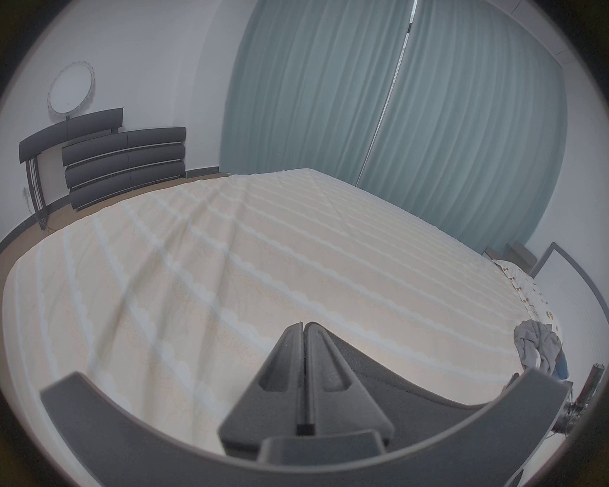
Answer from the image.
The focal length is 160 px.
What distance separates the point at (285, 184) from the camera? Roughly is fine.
62 centimeters.
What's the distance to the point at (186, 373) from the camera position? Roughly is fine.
10 centimeters.
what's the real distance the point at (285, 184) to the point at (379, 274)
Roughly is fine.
49 centimeters.
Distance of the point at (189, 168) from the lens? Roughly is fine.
151 centimeters.
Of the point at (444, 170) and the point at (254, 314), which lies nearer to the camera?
The point at (254, 314).
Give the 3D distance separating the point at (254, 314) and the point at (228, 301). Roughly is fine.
4 centimeters.
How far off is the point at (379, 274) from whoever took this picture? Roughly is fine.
31 centimeters.
